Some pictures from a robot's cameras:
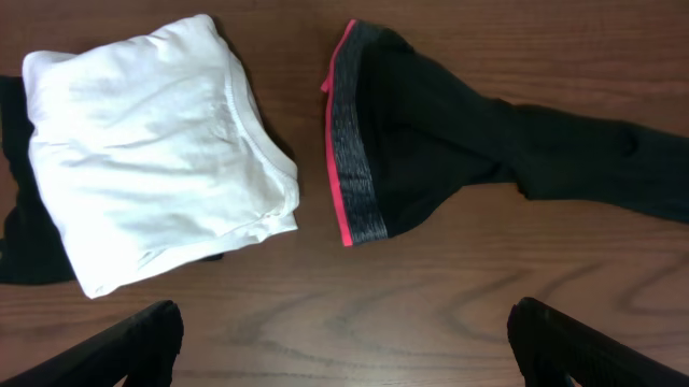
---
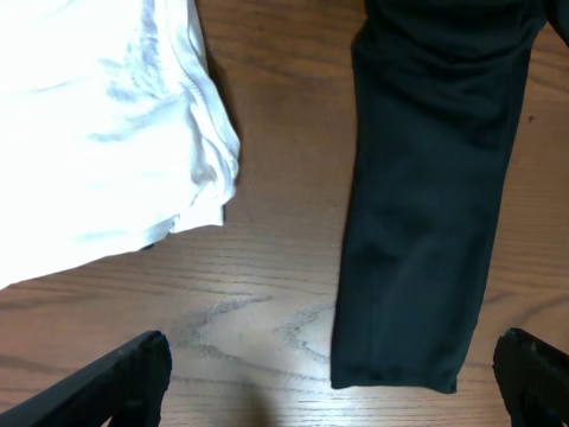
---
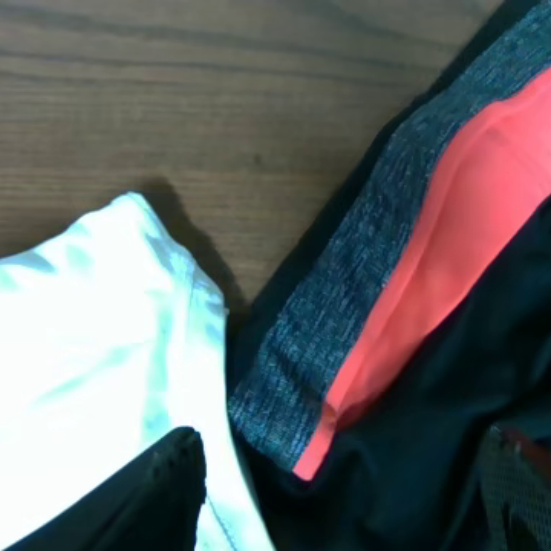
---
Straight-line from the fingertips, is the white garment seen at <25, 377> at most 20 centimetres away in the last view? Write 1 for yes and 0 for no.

1

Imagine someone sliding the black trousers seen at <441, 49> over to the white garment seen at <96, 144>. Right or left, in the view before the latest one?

left

